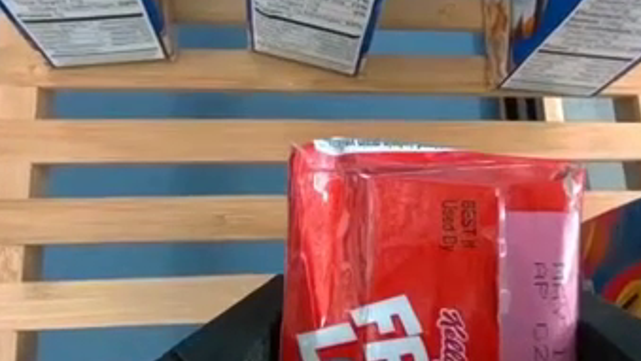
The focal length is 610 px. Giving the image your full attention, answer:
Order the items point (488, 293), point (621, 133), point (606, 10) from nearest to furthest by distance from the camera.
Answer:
point (488, 293)
point (606, 10)
point (621, 133)

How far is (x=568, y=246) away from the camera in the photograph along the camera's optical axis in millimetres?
84

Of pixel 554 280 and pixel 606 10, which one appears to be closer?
pixel 554 280

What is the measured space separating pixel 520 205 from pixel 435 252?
14 mm

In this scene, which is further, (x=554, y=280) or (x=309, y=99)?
(x=309, y=99)

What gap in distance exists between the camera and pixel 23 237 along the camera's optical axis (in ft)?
0.688

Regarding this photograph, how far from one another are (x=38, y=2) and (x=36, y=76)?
4.7cm

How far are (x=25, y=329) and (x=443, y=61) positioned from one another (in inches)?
6.87

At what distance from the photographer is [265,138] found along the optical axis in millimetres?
222

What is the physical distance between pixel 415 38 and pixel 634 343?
7.46 inches

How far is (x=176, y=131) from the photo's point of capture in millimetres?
219

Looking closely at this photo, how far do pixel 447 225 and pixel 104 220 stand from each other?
0.155 meters

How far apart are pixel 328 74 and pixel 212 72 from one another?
0.041m

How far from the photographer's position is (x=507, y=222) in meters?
0.085

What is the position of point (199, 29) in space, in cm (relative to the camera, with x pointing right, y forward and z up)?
(-4.4, 23.2, 5.6)

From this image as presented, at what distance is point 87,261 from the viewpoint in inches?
8.56

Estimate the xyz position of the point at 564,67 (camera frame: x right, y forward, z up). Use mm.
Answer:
(85, 209, 40)

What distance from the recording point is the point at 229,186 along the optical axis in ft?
0.741

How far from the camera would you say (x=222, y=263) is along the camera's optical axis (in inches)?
8.72

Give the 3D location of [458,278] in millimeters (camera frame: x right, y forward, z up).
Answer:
(19, 83, -14)

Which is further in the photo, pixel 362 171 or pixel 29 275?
pixel 29 275

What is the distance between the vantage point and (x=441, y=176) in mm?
87

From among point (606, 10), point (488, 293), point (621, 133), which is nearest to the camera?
point (488, 293)
